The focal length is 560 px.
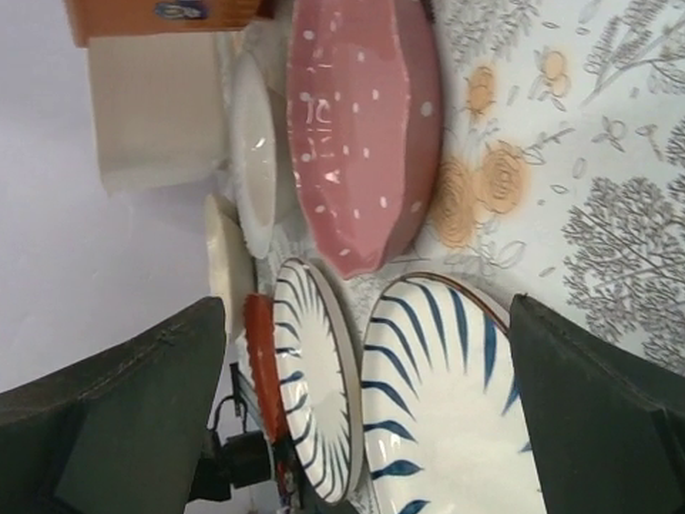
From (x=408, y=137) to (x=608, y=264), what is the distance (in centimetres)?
10.8

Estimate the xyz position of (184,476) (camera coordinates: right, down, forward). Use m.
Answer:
(-0.033, 0.046, 0.121)

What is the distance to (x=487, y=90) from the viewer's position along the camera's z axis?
225 mm

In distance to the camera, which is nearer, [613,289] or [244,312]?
[613,289]

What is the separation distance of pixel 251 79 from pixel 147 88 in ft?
0.808

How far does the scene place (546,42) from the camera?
0.624 ft

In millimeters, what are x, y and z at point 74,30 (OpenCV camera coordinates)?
(-211, -178, 442)

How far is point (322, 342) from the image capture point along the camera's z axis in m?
0.471

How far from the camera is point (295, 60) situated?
1.302ft

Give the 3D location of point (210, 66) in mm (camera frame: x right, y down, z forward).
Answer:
(-163, -236, 692)

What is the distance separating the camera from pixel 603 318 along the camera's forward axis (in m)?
0.183

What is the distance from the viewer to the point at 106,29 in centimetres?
45.1

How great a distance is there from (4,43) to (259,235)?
2.091 feet

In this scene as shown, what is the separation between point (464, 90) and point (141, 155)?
50.9 cm

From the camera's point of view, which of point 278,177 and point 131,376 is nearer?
point 131,376

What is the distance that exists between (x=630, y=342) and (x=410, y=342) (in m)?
0.144

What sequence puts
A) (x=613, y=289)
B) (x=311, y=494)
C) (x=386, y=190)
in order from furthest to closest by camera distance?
(x=311, y=494) > (x=386, y=190) > (x=613, y=289)

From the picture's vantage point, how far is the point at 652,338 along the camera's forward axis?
0.539 ft

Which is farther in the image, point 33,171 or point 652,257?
point 33,171

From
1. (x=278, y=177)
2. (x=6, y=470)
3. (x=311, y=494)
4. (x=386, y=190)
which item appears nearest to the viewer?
(x=6, y=470)

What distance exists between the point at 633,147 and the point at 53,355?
3.093 ft

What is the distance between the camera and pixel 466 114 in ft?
0.793

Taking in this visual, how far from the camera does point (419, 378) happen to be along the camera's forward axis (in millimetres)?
301
